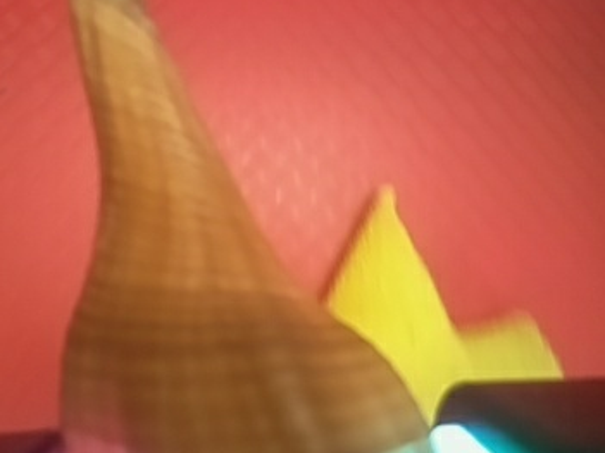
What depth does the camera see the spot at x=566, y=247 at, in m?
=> 0.209 m.
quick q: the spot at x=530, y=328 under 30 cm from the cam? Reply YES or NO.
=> YES.
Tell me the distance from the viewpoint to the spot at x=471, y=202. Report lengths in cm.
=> 20.2 cm.
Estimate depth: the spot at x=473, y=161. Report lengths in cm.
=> 20.2 cm.
